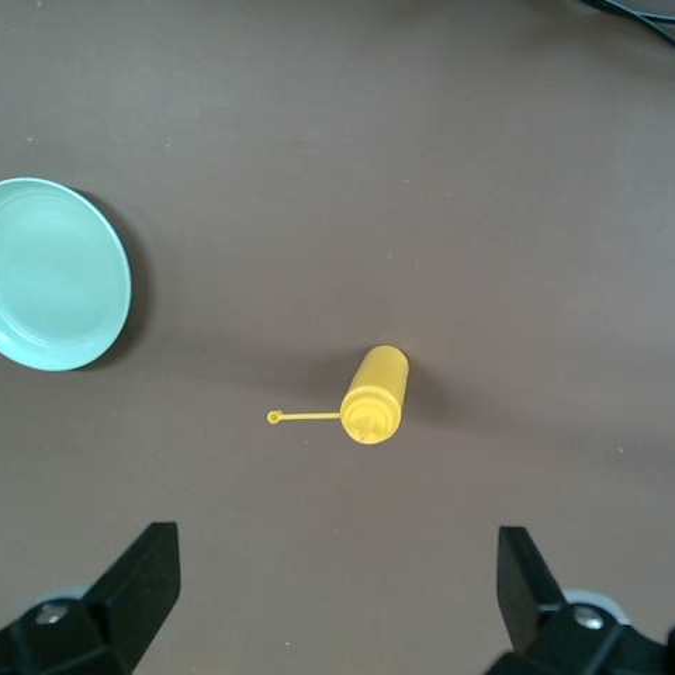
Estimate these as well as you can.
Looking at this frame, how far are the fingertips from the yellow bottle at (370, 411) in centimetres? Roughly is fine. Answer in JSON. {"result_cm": 25}
